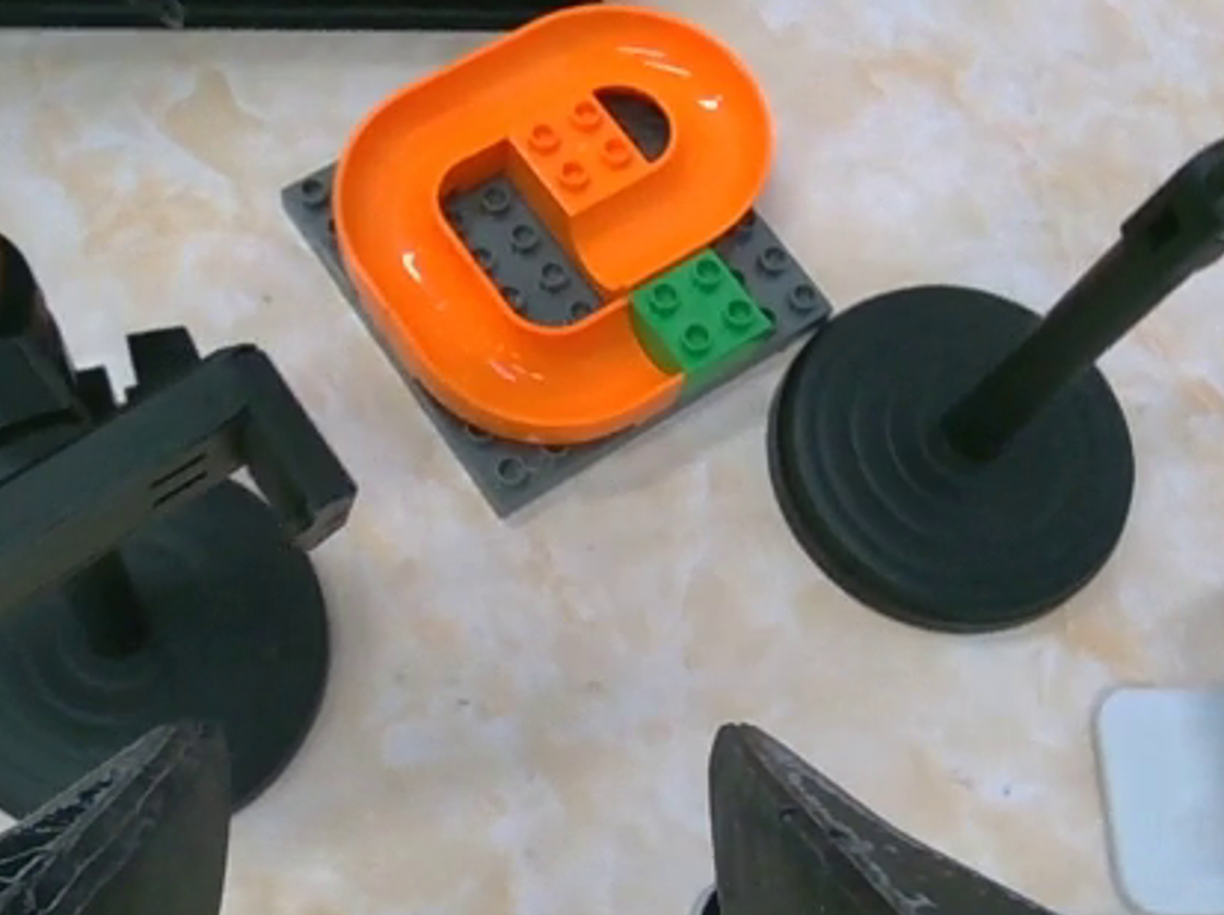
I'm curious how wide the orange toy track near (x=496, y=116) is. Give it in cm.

10.6 cm

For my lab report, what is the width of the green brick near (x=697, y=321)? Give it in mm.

34 mm

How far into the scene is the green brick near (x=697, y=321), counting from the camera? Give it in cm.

37.7 cm

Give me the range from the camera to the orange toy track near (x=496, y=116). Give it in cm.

40.0 cm

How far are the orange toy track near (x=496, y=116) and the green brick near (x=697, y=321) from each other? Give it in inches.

3.7 in

